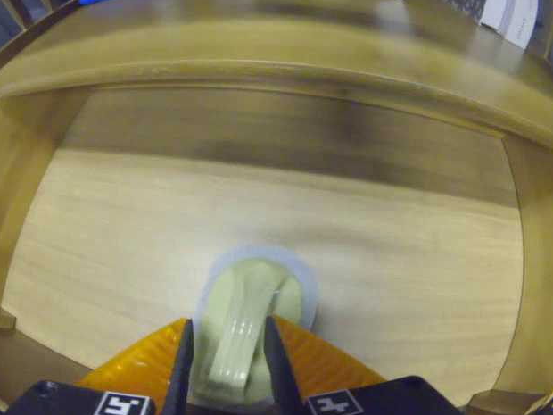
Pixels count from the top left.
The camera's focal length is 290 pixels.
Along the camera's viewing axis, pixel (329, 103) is 26.2 centimetres out.
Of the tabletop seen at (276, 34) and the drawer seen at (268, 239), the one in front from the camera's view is the tabletop.
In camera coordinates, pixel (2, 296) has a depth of 16.7 centimetres.
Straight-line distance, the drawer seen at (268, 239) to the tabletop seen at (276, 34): 15.7 centimetres.
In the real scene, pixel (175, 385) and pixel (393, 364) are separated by 17.1 centimetres, point to point.
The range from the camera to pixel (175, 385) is 7.6 centimetres.
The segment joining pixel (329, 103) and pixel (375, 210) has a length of 12.8 centimetres.
